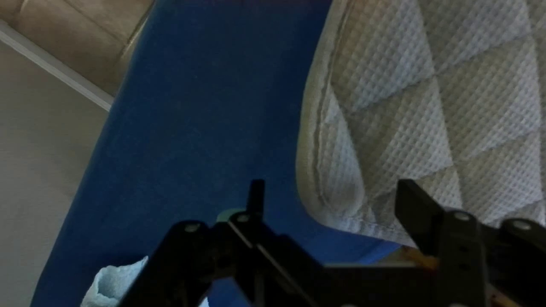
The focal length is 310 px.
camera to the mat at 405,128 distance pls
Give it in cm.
16.4 centimeters or so.
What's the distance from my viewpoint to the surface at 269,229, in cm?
Roughly 11.3 centimeters.
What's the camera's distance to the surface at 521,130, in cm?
Estimated at 17.7 centimeters.
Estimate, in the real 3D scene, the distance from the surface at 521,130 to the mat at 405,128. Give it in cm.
About 7.2 centimeters apart.
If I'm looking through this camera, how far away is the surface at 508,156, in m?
It's roughly 0.182 meters from the lens.
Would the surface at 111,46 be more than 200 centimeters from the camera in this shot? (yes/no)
No
